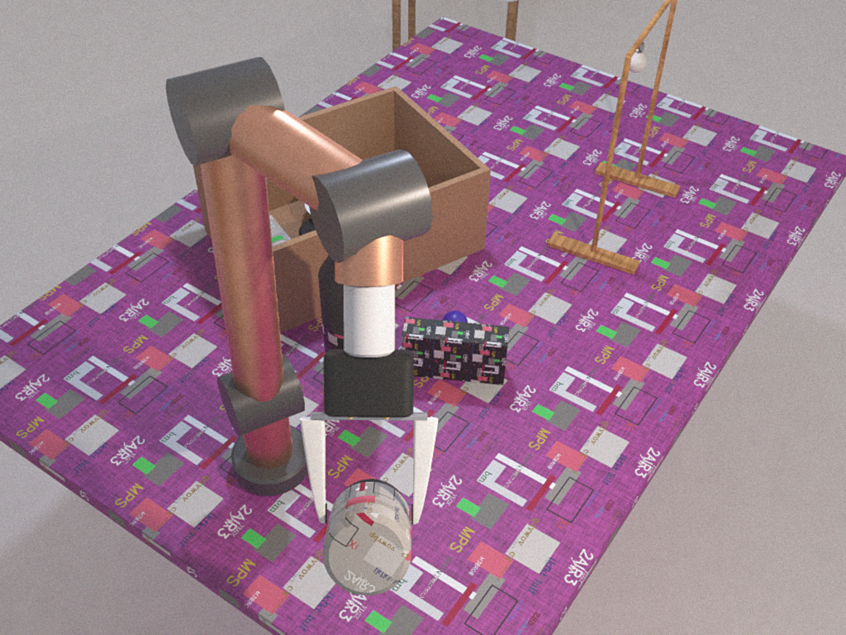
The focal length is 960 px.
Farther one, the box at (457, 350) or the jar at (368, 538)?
the box

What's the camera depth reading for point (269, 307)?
approx. 1.10 m

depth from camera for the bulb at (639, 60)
approx. 1.47 m

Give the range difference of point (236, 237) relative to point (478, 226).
approx. -0.66 m

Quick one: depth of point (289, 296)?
approx. 1.51 m

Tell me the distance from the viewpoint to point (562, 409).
approx. 1.44 m

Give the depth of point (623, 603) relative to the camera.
approx. 2.08 m

